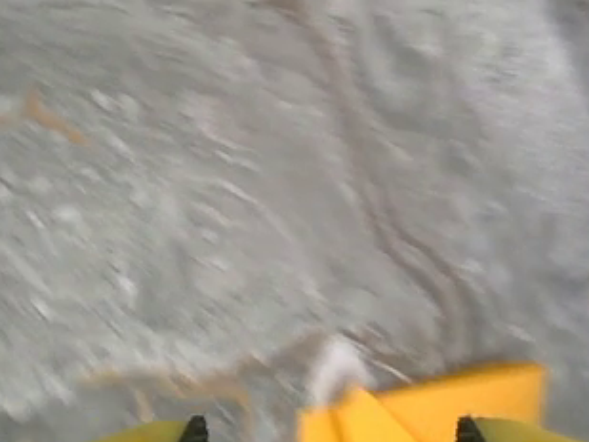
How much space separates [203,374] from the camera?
165 mm

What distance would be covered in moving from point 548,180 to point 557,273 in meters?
0.033

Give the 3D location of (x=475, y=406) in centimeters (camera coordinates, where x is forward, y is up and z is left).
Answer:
(22.3, -5.5, -5.4)

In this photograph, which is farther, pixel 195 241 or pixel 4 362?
pixel 195 241

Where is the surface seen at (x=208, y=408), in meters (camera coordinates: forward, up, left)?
(0.167, -0.041, 0.019)

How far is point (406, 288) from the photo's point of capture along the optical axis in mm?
204

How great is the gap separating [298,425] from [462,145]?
0.297 ft

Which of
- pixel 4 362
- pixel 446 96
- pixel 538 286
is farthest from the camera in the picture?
pixel 538 286

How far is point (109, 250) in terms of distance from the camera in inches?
5.84

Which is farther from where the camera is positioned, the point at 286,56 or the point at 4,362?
the point at 286,56

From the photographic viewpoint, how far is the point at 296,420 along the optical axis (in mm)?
183

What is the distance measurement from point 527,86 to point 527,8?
0.080ft

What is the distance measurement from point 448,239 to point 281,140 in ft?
0.220

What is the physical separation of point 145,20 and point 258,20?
28 millimetres

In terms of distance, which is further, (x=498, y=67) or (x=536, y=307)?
(x=536, y=307)

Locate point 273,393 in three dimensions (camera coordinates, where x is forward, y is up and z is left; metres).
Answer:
(0.178, -0.040, 0.005)

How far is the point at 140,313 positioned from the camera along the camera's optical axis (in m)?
0.154

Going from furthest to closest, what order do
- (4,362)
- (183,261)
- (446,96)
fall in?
(446,96), (183,261), (4,362)

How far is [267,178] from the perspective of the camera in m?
0.171

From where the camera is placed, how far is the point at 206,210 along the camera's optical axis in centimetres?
16.1

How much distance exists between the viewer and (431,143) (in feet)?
0.674

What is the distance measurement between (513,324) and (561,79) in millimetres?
83

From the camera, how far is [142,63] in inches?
5.84
